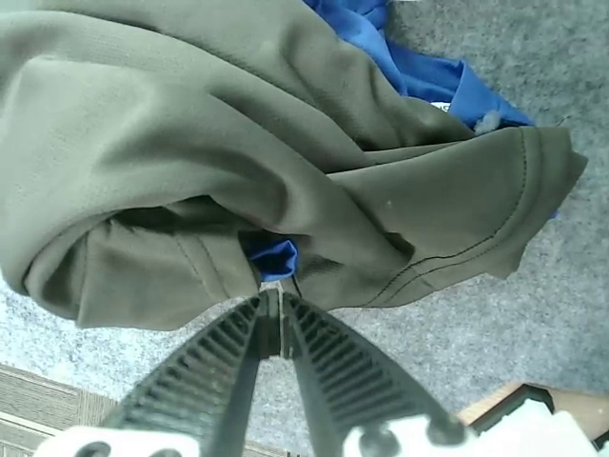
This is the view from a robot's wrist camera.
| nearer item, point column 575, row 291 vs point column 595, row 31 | Point column 595, row 31. |
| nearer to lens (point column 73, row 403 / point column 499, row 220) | Point column 499, row 220. |
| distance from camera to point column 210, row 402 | 8.6cm. |
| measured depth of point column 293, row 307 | 12.7cm. |
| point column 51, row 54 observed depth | 14.5cm. |
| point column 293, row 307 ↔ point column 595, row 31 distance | 18.4cm. |
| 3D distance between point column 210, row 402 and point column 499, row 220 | 13.3cm. |
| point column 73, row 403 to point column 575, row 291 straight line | 132.7cm. |
